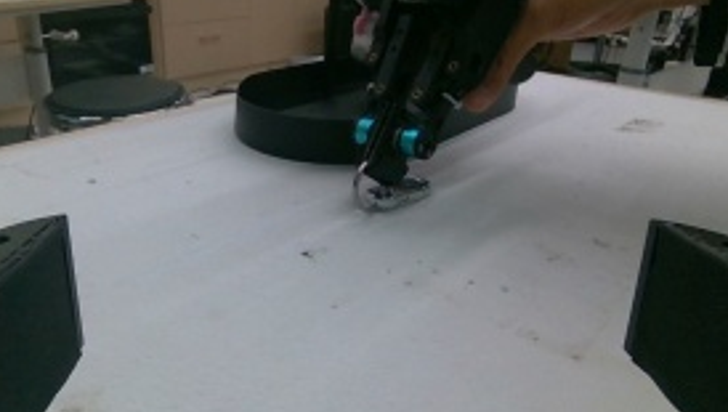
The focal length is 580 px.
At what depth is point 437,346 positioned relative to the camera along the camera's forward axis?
0.713ft

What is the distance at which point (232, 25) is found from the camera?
2.91m

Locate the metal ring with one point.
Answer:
[389,192]

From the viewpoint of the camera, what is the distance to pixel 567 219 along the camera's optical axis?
1.074 ft

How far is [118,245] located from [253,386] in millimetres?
121

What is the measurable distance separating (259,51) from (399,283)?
3042 millimetres

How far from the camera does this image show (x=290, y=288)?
24.6 centimetres

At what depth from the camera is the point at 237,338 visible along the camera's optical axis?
0.695 ft

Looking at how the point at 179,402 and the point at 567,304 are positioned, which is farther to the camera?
the point at 567,304

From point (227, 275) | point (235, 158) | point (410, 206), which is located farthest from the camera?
point (235, 158)

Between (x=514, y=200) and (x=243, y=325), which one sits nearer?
(x=243, y=325)

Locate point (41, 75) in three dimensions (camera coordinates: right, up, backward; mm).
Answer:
(-1081, 438, -1817)

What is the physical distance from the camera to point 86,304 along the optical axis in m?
0.22

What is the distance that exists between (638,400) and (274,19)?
10.353ft

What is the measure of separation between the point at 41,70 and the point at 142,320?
1.94m

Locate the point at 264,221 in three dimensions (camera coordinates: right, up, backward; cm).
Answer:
(-5.3, -0.8, -30.2)

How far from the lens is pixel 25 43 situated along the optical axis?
5.805ft

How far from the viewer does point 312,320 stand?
226 millimetres
